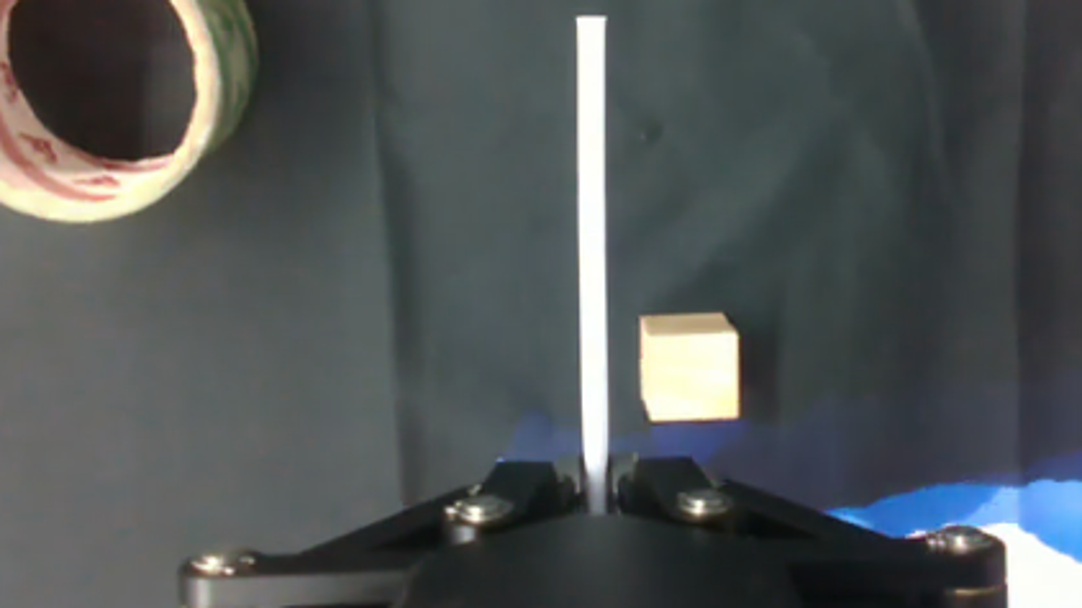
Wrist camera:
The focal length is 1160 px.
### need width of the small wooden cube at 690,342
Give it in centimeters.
3.3 cm

